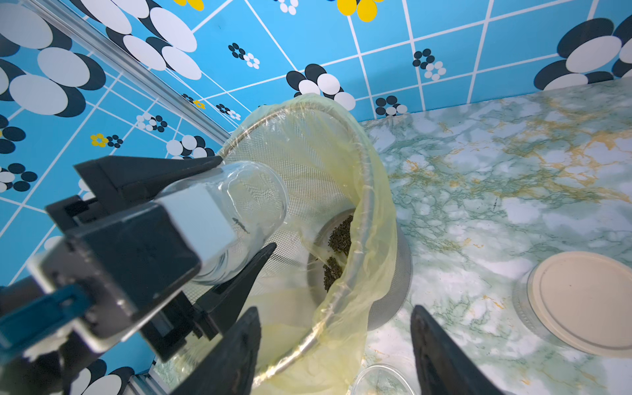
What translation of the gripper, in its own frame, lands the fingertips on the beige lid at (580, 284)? In gripper coordinates, the offset from the fingertips to the beige lid at (580, 284) is 229 millimeters to the right, 72 millimeters down and 85 millimeters forward.
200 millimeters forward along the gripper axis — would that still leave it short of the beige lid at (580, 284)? no
